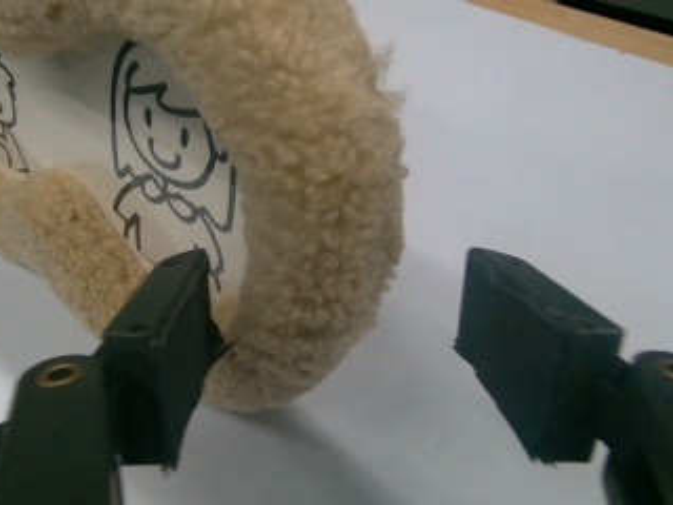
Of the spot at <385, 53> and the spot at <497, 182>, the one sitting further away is the spot at <385, 53>.
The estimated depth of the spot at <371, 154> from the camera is 80 millimeters.
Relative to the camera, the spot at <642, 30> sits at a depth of 377 millimeters.
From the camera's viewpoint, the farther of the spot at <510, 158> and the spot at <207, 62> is the spot at <510, 158>.
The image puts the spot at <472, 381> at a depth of 163 millimeters.
